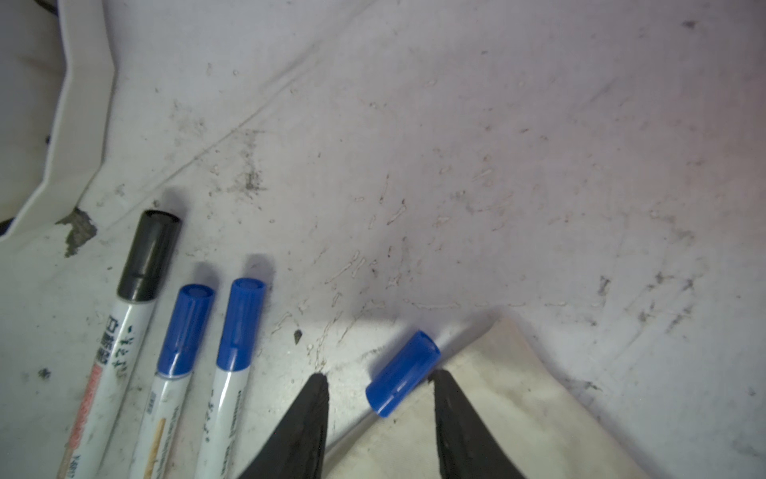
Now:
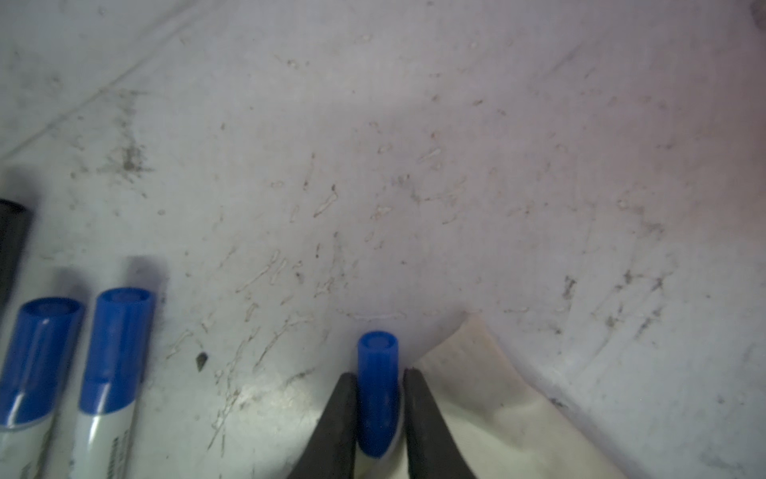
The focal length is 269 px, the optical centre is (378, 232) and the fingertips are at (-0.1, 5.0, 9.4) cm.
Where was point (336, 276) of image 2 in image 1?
[403, 272]
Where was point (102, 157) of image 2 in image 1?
[231, 179]
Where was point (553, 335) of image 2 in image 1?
[589, 326]
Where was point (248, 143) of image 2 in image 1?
[338, 168]
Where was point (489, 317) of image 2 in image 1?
[531, 310]
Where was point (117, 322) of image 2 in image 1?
[244, 303]
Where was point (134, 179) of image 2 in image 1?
[253, 196]
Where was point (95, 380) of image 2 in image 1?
[229, 345]
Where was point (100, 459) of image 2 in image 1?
[230, 405]
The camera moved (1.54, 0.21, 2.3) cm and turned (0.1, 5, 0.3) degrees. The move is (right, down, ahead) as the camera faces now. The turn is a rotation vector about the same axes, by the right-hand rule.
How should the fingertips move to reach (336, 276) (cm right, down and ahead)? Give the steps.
Match in image 1: (403, 272)
Lens distortion: small
Without the rotation = (403, 272) rotated by (-0.1, -5, -0.3) degrees = (380, 272)
Shift in x = 380 - 336 = 44 px
Pixels from centre = 380 - 378 = 2 px
Depth = (focal length * move right - pixels from centre * move ahead) / shift = (269 * 1.54 - 2 * 2.3) / 44 = (414.26 - 4.6) / 44 = 409.66 / 44 = 9.3 cm
Right of the camera = (x - centre x) * depth / focal length = (336 - 378) * 9.3 / 269 = -1.5 cm
Down from the camera = (y - centre y) * depth / focal length = (276 - 232) * 9.3 / 269 = 1.5 cm
From the fingertips = (right, down, depth) - fingertips = (-1.5, 1.5, 9.3) - (-0.1, 5.0, 9.4) = (-1.4, -3.5, -0.1) cm
Between the fingers? no
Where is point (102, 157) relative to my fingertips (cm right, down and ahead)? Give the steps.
Match in image 1: (231, 179)
Lens distortion: small
Without the rotation = (231, 179) rotated by (-0.1, -5, -0.3) degrees = (199, 178)
Shift in x = 199 - 102 = 97 px
Pixels from centre = 199 - 378 = -179 px
Depth = (focal length * move right - pixels from centre * move ahead) / shift = (269 * 1.54 - (-179) * 2.3) / 97 = (414.26 - (-411.7)) / 97 = 825.96 / 97 = 8.5 cm
Right of the camera ~ -8.8 cm
Down from the camera ~ -2.2 cm
From the fingertips = (right, down, depth) - fingertips = (-8.8, -2.2, 8.5) - (-0.1, 5.0, 9.4) = (-8.7, -7.2, -0.9) cm
Between the fingers? no
